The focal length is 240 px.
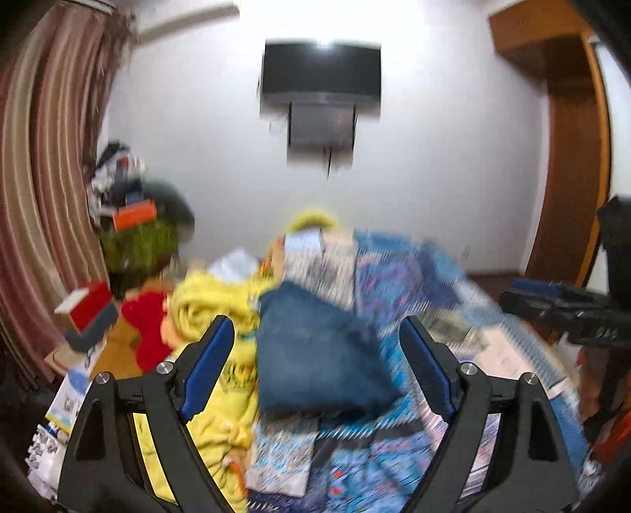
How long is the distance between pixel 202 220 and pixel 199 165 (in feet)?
1.266

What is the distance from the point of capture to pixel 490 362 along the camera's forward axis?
419 millimetres

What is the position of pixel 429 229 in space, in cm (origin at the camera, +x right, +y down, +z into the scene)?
(83.9, -19.0, 164.8)

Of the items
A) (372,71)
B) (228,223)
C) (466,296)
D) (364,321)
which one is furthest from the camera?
(228,223)

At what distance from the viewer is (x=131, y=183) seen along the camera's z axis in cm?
105.8

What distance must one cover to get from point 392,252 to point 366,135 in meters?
0.908

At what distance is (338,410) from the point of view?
318mm

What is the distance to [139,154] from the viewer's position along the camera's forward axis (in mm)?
1297

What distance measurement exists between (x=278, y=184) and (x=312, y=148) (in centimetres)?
31.4

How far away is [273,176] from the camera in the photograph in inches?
57.47

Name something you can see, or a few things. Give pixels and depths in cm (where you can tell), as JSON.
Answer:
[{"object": "patterned bedspread", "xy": [410, 276], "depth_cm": 71.8}, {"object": "dark screen", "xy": [321, 74], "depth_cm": 114.1}, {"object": "red plush", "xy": [145, 327], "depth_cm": 44.2}, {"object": "yellow blanket", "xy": [212, 315]}]

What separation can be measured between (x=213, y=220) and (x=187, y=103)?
2.778ft

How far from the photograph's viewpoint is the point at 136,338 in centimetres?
50.6

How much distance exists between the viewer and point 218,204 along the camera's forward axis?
59.22 inches

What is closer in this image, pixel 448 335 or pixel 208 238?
pixel 448 335

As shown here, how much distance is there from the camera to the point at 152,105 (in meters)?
1.169

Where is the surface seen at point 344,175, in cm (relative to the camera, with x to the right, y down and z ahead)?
(17.8, -50.5, 147.3)
